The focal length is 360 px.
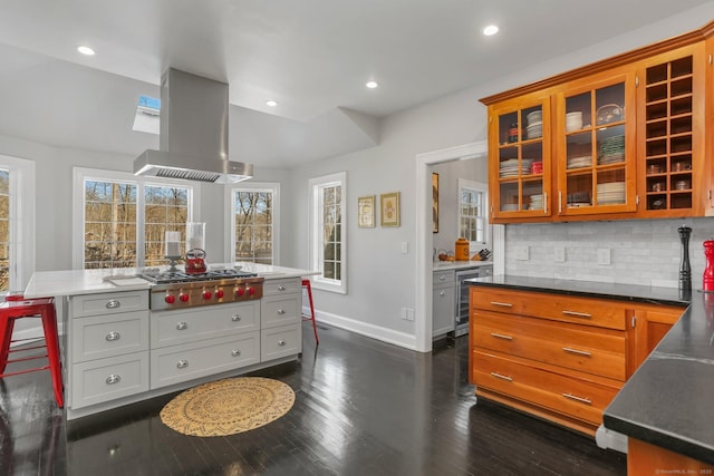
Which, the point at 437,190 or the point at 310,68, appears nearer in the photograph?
the point at 310,68

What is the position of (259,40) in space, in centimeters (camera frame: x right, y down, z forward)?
(-71, -143, 263)

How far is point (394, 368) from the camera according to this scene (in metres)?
3.41

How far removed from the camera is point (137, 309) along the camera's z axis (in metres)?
2.68

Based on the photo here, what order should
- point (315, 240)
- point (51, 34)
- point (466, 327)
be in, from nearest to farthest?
point (51, 34), point (466, 327), point (315, 240)

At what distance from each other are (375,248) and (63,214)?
381 cm

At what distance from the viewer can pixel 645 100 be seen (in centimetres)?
222

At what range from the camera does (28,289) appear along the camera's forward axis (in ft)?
8.02

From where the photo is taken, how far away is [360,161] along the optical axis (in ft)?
15.3

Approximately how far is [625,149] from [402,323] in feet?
8.79

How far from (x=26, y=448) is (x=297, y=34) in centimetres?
308

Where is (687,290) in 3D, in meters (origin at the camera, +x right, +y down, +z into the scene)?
(2.00, 0.32, 2.19)

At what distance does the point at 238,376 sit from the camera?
3.23m

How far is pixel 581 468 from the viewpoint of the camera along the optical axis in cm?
193

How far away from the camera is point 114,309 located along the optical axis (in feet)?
8.45

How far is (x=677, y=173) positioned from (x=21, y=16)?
417cm

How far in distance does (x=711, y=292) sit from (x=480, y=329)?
1323 mm

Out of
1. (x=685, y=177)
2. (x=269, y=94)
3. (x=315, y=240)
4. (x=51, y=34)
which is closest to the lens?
(x=685, y=177)

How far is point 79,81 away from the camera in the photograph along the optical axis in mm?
3604

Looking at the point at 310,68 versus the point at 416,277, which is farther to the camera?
the point at 416,277

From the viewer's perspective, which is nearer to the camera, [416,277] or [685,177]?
[685,177]

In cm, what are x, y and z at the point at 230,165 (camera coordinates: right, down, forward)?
(-117, -67, 335)

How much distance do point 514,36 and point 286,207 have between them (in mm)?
4244
